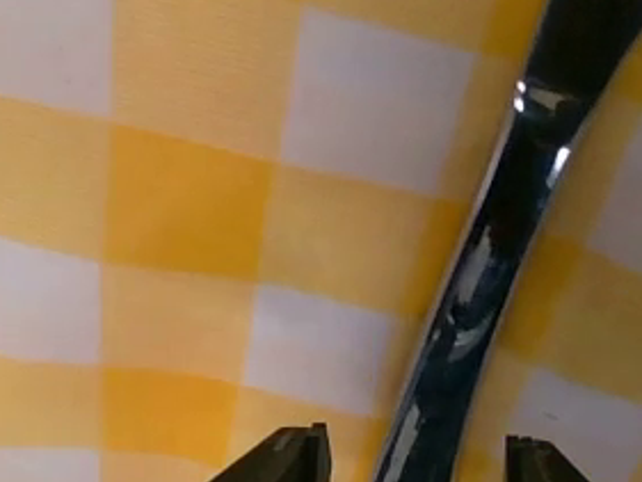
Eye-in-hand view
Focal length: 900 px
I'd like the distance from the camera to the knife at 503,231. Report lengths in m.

0.142 m.

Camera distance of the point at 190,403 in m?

0.178 m.

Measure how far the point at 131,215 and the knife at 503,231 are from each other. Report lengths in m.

0.061 m.

